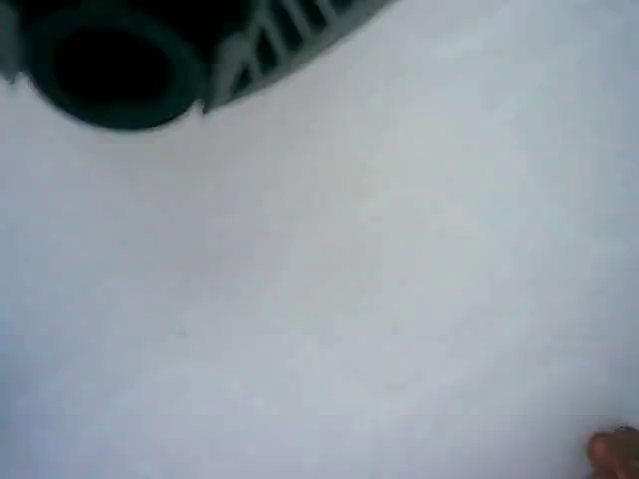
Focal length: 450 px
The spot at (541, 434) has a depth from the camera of eighteen centimetres.
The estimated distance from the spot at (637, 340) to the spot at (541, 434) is six centimetres.
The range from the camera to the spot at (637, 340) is twenty centimetres.
